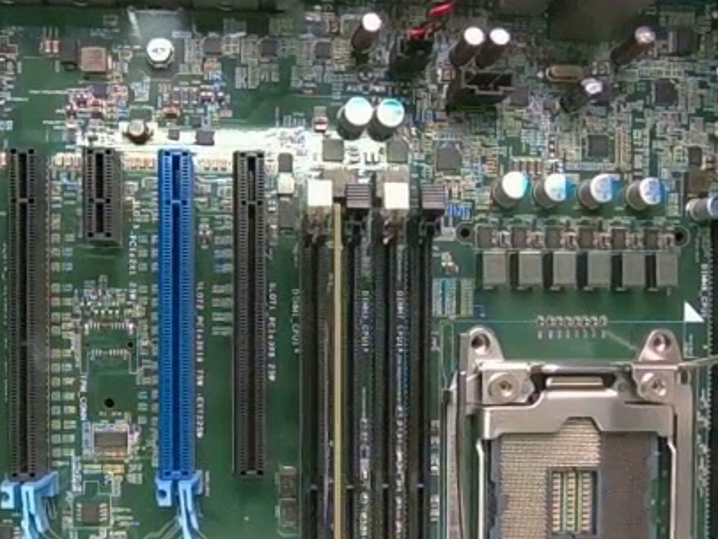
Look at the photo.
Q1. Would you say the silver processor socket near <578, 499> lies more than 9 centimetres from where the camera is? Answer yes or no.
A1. Yes.

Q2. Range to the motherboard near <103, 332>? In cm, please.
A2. Somewhere near 19.1 centimetres.

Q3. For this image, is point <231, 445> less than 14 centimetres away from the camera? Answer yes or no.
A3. No.

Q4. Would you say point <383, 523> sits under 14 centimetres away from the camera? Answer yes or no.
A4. No.

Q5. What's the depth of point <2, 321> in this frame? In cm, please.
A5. Roughly 18.6 centimetres from the viewpoint.

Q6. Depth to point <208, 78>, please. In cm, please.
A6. It's 20.2 centimetres away.

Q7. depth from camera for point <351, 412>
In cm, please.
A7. About 19.8 centimetres from the camera.

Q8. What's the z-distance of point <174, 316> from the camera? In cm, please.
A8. 18.7 centimetres, roughly.

